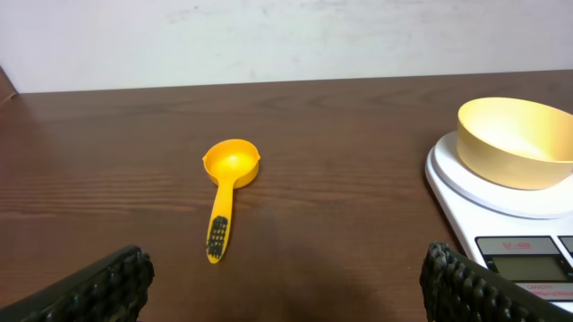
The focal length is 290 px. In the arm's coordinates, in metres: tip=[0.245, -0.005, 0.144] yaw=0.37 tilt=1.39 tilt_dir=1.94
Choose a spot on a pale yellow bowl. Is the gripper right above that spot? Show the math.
Pale yellow bowl: pixel (514, 131)
Spot straight below the gripper: below the picture
Error right in the picture ≈ 0.249 m
Error up in the picture ≈ 0.222 m
Picture right, in the arm's axes = (cos(yaw), sin(yaw)) = (cos(0.37), sin(0.37)) = (0.932, 0.362)
Picture up, in the arm's axes = (-sin(yaw), cos(yaw)) = (-0.362, 0.932)
Move = error right · picture right + error up · picture up = 0.249 · (0.932, 0.362) + 0.222 · (-0.362, 0.932) = (0.152, 0.297) m
New position = tip + move = (0.245, -0.005) + (0.152, 0.297) = (0.397, 0.292) m
Distance to move = √(0.152² + 0.297²) = 0.334 m
Lined up (within 0.02 m)? 0.334 ≥ 0.02, so no
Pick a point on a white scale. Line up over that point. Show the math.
White scale: pixel (512, 223)
Spot straight below the gripper: below the picture
Error right in the picture ≈ 0.202 m
Error up in the picture ≈ 0.122 m
Picture right, in the arm's axes = (cos(yaw), sin(yaw)) = (cos(0.37), sin(0.37)) = (0.932, 0.362)
Picture up, in the arm's axes = (-sin(yaw), cos(yaw)) = (-0.362, 0.932)
Move = error right · picture right + error up · picture up = 0.202 · (0.932, 0.362) + 0.122 · (-0.362, 0.932) = (0.144, 0.187) m
New position = tip + move = (0.245, -0.005) + (0.144, 0.187) = (0.389, 0.182) m
Distance to move = √(0.144² + 0.187²) = 0.236 m
Already lined up (within 0.02 m)? 0.236 ≥ 0.02, so no
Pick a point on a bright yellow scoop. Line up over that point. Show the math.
Bright yellow scoop: pixel (231, 159)
Spot straight below the gripper: below the picture
Error right in the picture ≈ -0.074 m
Error up in the picture ≈ 0.232 m
Picture right, in the arm's axes = (cos(yaw), sin(yaw)) = (cos(0.37), sin(0.37)) = (0.932, 0.362)
Picture up, in the arm's axes = (-sin(yaw), cos(yaw)) = (-0.362, 0.932)
Move = error right · picture right + error up · picture up = -0.074 · (0.932, 0.362) + 0.232 · (-0.362, 0.932) = (-0.153, 0.189) m
New position = tip + move = (0.245, -0.005) + (-0.153, 0.189) = (0.092, 0.184) m
Distance to move = √((-0.153)² + 0.189²) = 0.243 m
Already lined up (within 0.02 m)? 0.243 ≥ 0.02, so no
